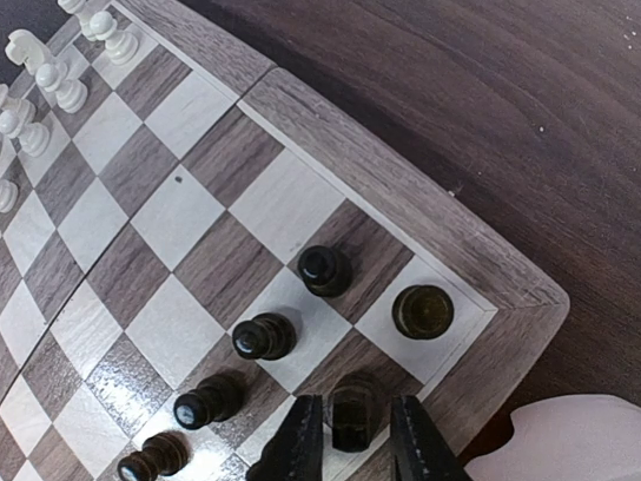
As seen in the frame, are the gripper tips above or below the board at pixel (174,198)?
below
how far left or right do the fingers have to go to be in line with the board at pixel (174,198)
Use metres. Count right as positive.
-0.07
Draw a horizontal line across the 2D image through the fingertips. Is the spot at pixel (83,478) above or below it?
below
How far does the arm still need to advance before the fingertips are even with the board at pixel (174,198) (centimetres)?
7
